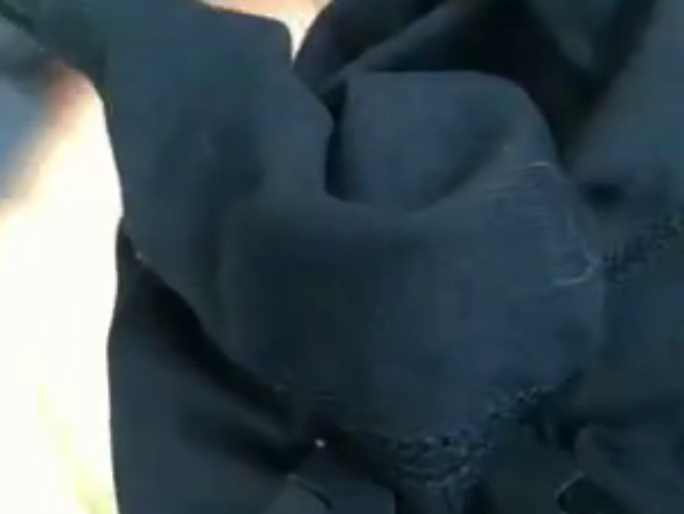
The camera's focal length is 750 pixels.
Next: the spot at (x=482, y=457) or the spot at (x=24, y=392), which is closer to the camera? -> spot at (x=482, y=457)
Next: the spot at (x=422, y=360) or the spot at (x=77, y=402), which is closer to the camera? -> spot at (x=422, y=360)
Next: the spot at (x=42, y=245) or the spot at (x=408, y=469), which is closer to the camera? -> spot at (x=408, y=469)
Quick one: depth of the spot at (x=65, y=167), in cm? -> 22.4
Determine the distance from the spot at (x=65, y=167) to the spot at (x=24, y=392). Use cm. -> 7.5
